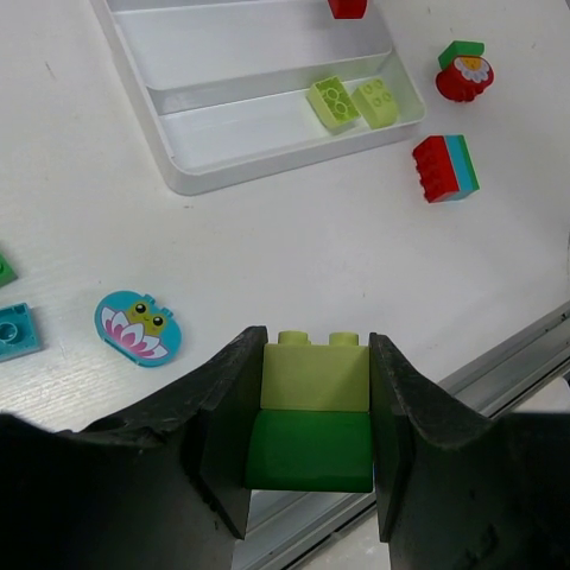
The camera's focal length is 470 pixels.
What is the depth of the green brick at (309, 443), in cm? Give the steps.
True size ≈ 2.0 cm
Opposite edges: (308, 491), (311, 412)
Size in the image = √((311 − 308)² + (491 − 412)²) = 79 px
Distance = focal length × true size / size in the image = 470 × 2.0 / 79 = 11.9 cm
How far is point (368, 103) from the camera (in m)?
0.475
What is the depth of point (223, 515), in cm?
9.0
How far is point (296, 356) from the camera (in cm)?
13.7
